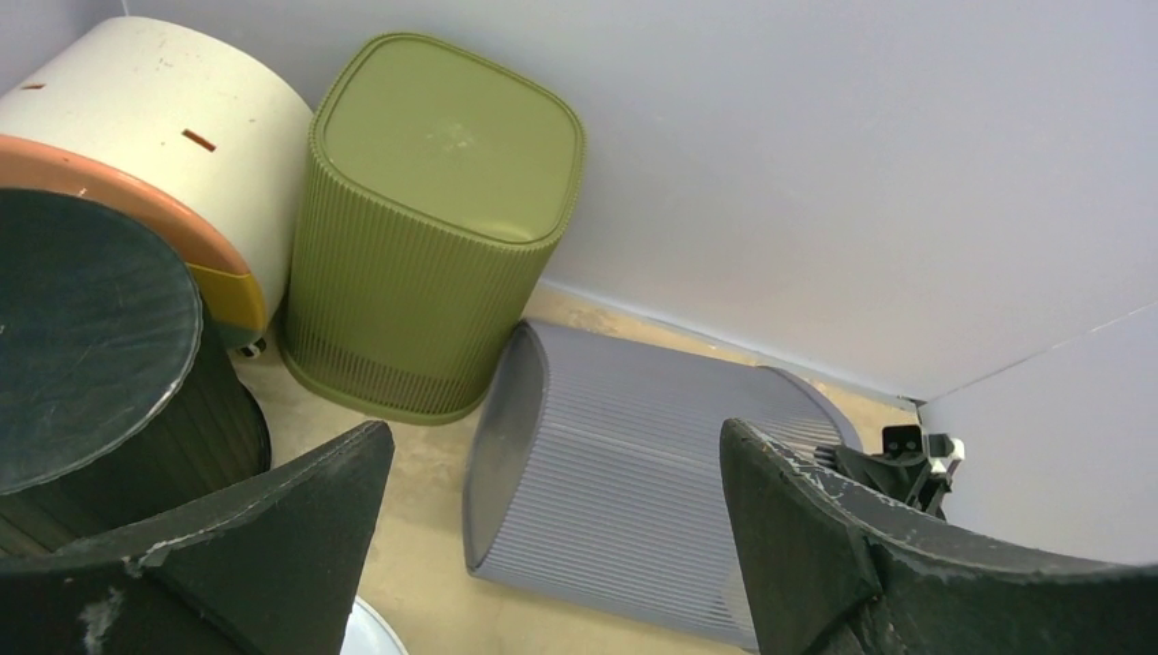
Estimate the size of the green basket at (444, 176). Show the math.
Physical size ≈ 37.0 cm
Edge pixels: (330, 399), (492, 64)
Apparent size = √((492 − 330)² + (399 − 64)²) = 372 px
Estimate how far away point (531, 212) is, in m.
0.449
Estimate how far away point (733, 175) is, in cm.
63.8
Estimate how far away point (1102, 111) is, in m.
0.543
